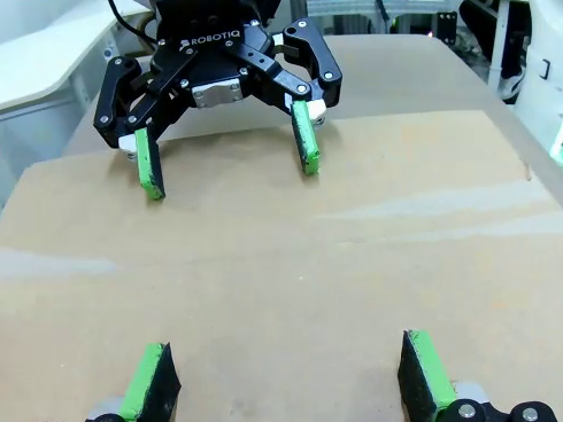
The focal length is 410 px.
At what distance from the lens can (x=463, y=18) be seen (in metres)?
1.952

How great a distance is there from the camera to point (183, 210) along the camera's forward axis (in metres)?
0.216

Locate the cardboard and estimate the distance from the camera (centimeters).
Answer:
[265, 264], 18.5 centimeters

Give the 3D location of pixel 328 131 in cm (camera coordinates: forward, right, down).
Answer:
(26.1, 3.0, -5.1)

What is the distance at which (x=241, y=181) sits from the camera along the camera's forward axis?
231mm

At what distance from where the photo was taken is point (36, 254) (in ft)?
0.653

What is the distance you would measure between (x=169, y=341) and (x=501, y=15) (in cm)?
196.5

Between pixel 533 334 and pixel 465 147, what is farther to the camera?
pixel 465 147

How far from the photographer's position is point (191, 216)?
21.3cm

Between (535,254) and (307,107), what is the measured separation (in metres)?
0.138

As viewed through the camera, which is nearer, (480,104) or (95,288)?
(95,288)

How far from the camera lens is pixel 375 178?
22.4 cm

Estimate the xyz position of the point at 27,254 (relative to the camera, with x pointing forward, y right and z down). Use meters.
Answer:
(0.199, -0.141, 0.022)

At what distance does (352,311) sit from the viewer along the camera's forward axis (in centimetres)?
16.3

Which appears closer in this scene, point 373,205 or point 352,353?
point 352,353

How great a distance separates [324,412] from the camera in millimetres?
133

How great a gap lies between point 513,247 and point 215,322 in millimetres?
143

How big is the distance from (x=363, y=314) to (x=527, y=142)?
39.8 centimetres
